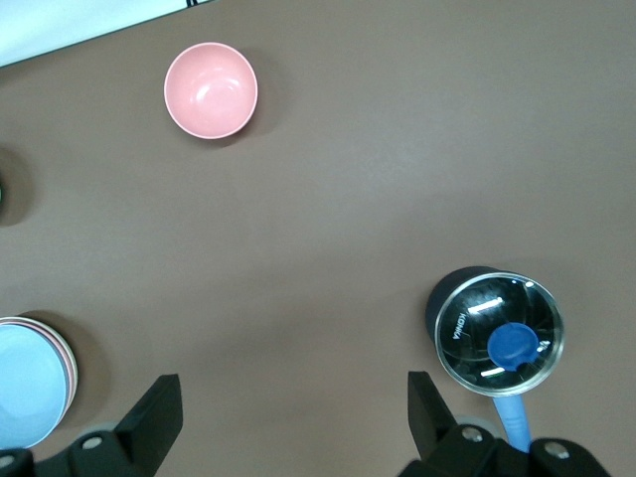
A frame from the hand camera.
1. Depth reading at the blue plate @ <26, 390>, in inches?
24.3in
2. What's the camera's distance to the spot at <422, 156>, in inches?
23.0in
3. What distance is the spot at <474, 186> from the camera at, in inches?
23.0in
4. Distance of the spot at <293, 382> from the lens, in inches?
24.6in
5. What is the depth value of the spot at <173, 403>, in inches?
5.6in
